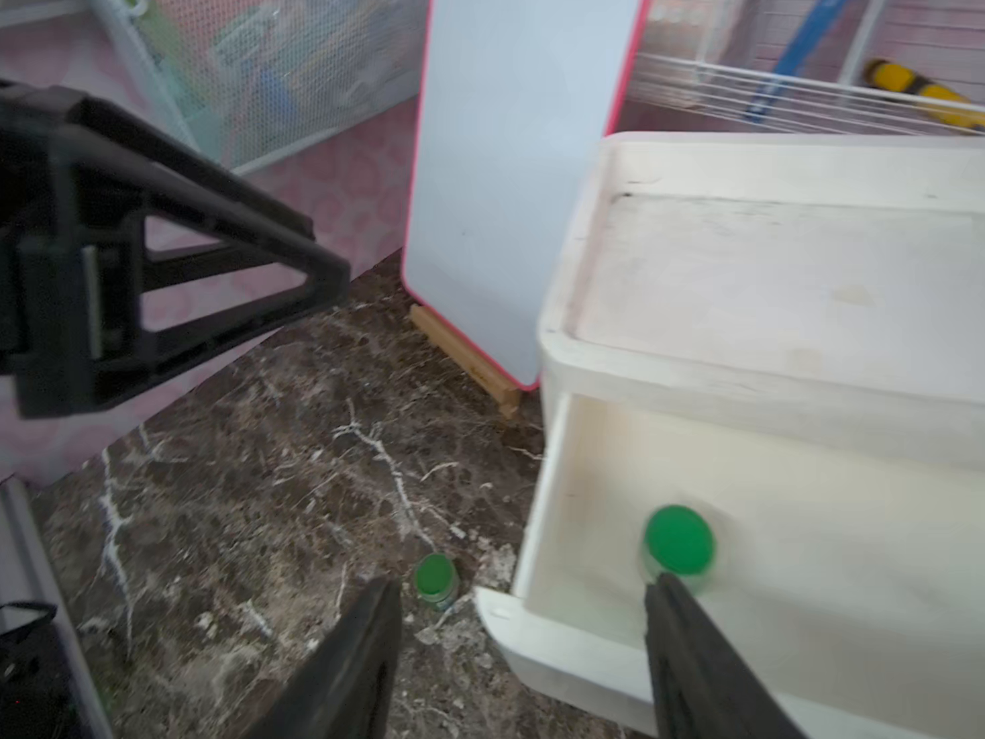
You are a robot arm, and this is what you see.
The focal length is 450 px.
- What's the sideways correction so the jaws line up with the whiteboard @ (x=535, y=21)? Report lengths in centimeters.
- right 1.4 cm
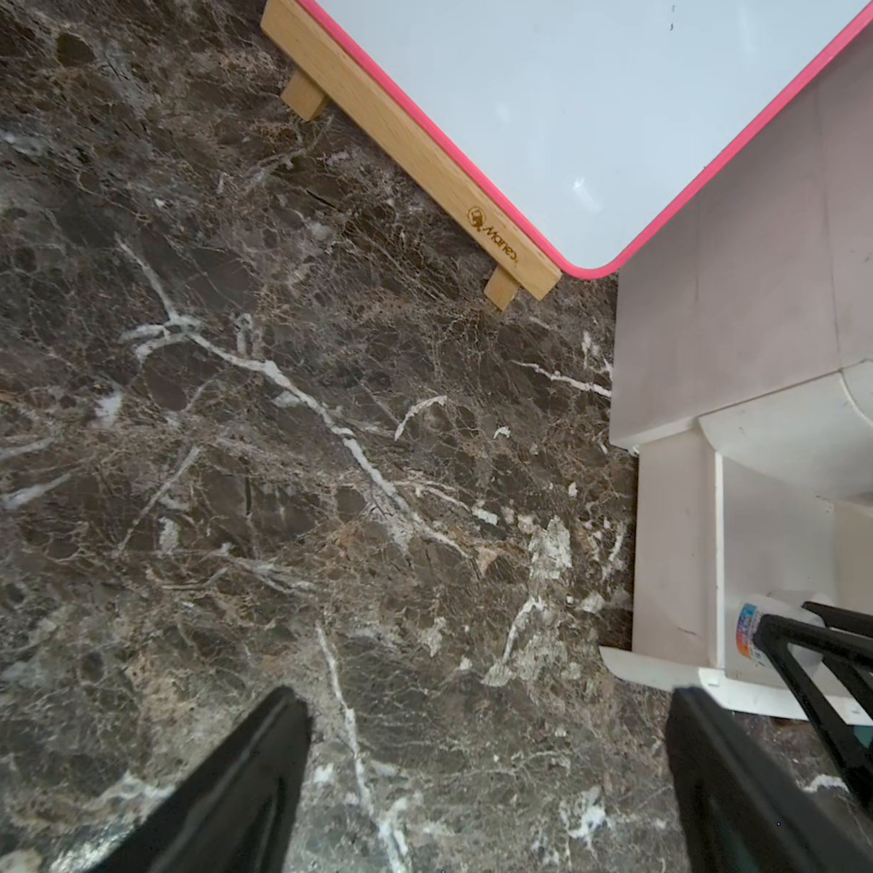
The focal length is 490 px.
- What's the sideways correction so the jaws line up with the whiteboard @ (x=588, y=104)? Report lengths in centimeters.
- right 5.1 cm
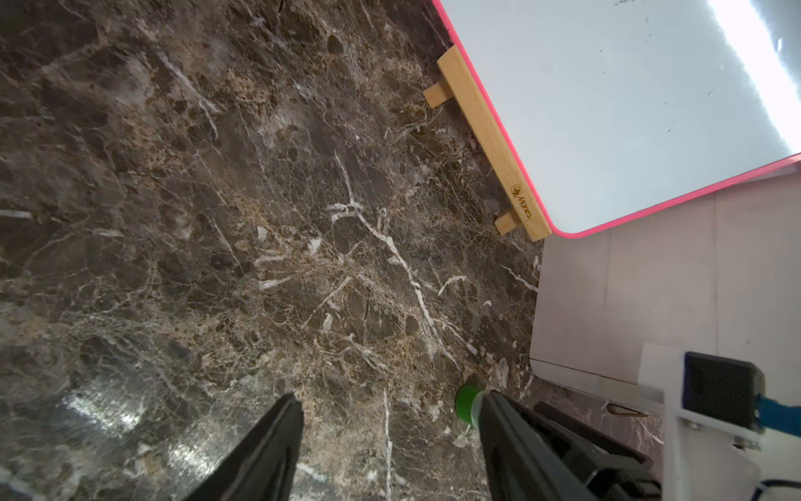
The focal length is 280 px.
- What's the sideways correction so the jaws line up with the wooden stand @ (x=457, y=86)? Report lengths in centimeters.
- right 6.0 cm
